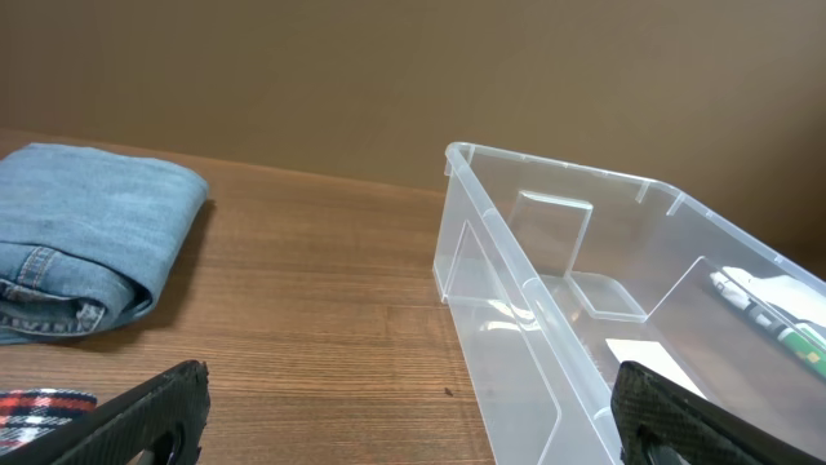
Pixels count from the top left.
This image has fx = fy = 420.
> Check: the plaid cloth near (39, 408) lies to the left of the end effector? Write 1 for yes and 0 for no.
1
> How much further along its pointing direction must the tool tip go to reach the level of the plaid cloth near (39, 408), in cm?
Roughly 6.6cm ahead of the tips.
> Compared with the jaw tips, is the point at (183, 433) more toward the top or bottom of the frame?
The point at (183, 433) is nearer the bottom of the frame than the jaw tips.
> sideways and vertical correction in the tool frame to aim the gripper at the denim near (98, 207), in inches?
The gripper should go 10.2in left and 2.3in down.
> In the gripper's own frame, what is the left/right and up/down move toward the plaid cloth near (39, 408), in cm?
Shift 17.3cm left and 8.5cm down.
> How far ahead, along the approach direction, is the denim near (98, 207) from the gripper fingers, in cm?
It's 24.3cm.
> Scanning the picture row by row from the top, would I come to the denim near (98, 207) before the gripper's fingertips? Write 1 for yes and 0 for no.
1.
